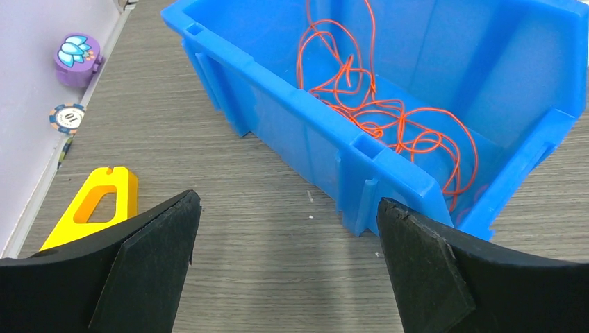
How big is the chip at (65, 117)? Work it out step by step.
Actual span ≈ 3.3 cm
Endpoints: (59, 131), (71, 105)
Span in the image = √((71 − 59)² + (131 − 105)²) = 29 px
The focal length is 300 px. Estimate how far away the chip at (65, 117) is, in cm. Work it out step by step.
Distance = focal length × actual span ÷ span in the image = 300 × 3.3 ÷ 29 = 34.1 cm
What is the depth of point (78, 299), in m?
0.07
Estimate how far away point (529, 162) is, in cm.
16.1
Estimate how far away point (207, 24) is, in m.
0.23
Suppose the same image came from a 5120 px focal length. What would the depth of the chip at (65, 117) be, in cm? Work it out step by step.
Distance = focal length × actual span ÷ span in the image = 5120 × 3.3 ÷ 29 = 582.6 cm
